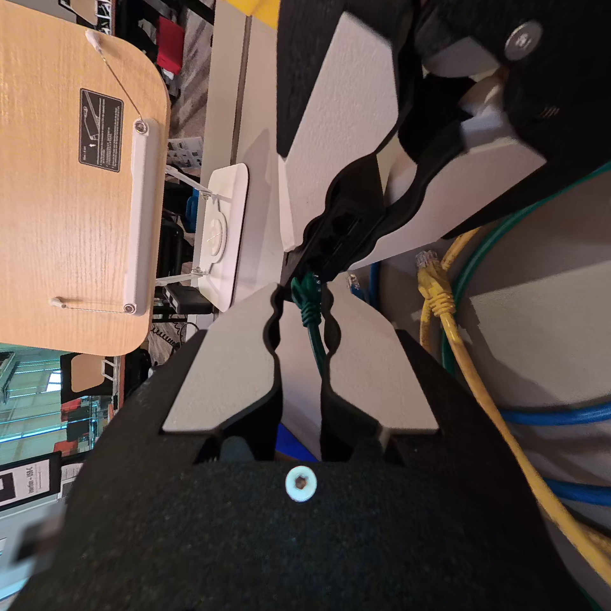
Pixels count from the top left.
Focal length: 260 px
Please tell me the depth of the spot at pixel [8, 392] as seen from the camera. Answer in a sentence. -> The spot at pixel [8, 392] sits about 4891 millimeters away.
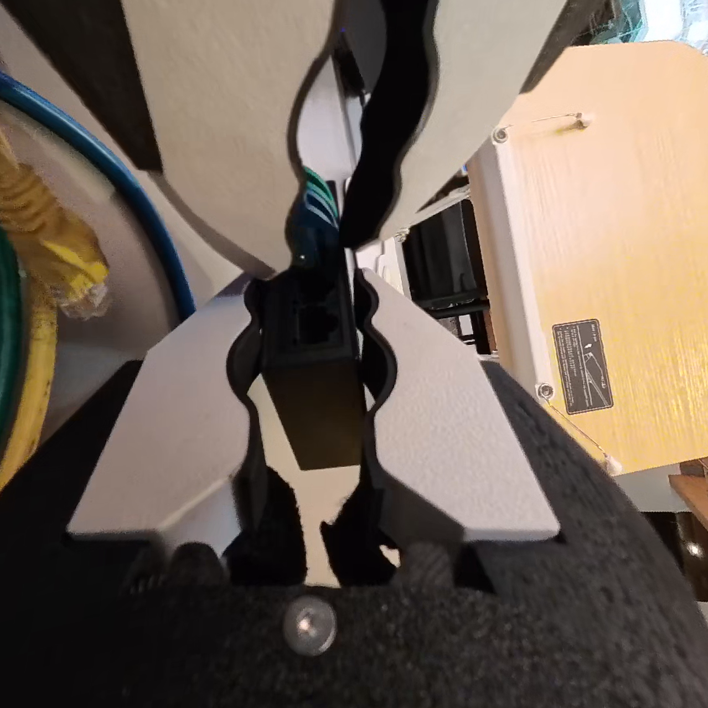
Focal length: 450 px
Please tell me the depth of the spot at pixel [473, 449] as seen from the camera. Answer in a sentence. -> The spot at pixel [473, 449] sits about 78 millimeters away.
